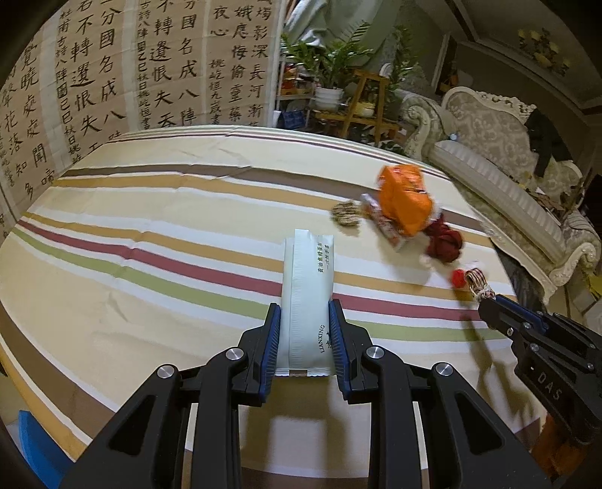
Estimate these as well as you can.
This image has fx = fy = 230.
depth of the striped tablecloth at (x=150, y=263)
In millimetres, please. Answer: 158 millimeters
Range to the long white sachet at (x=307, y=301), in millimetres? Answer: 119 millimeters
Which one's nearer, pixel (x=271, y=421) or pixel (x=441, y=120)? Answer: Pixel (x=271, y=421)
